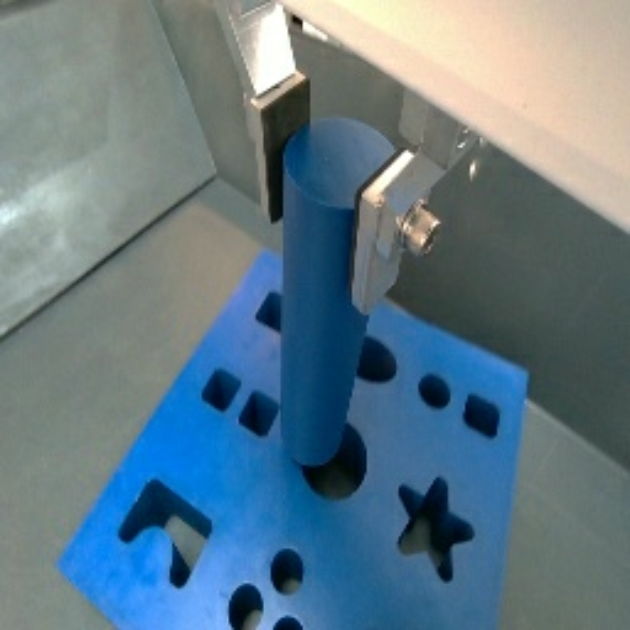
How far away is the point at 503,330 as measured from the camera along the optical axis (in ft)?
1.062

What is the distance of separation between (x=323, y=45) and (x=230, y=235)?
17.9 cm

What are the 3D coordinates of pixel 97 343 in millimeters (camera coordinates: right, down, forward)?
(-200, 20, 362)

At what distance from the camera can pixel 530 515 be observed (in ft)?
0.912

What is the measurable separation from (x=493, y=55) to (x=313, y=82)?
1.103ft

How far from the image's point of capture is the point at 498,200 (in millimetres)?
294

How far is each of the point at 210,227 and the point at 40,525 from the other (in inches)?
10.50

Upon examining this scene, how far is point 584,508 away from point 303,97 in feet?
0.986

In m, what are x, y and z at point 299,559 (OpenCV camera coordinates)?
(-0.005, 0.107, 0.223)

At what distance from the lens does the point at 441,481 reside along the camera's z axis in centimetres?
24.3

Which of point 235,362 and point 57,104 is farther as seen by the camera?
point 57,104

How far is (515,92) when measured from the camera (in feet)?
0.202

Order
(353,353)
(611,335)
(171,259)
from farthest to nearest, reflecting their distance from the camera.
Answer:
(171,259), (611,335), (353,353)

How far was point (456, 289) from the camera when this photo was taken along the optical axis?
340 mm

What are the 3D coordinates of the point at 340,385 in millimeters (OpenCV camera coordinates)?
(16, 26, 188)

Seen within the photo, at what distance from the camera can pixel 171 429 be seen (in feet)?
0.858

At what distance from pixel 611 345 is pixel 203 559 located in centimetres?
29.8

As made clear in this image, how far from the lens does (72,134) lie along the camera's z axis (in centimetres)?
41.0

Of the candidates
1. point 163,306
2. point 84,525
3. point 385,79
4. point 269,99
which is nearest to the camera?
point 269,99

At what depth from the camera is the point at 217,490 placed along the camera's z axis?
0.787 feet

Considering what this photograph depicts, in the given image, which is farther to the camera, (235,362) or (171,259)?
(171,259)

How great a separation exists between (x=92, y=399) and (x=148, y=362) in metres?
0.051
